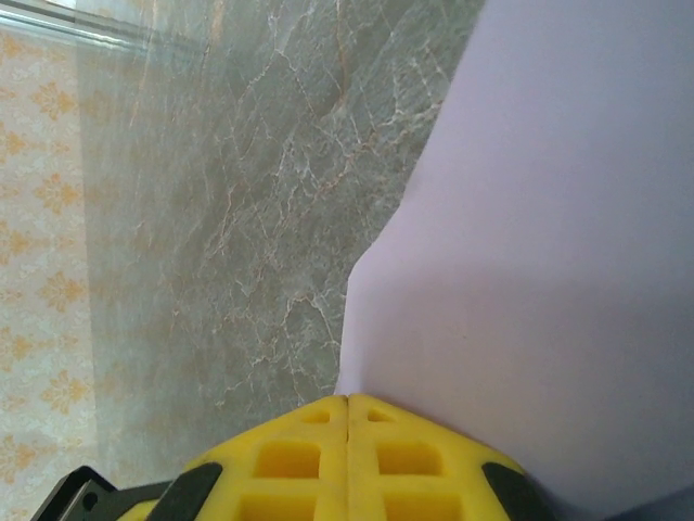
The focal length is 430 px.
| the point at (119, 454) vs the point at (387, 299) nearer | point at (387, 299) |
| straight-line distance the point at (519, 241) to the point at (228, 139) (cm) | 13.1 |
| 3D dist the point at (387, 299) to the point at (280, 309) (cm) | 5.5 |
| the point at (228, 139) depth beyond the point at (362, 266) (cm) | 6.6 |
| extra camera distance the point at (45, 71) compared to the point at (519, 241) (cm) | 56.0 |
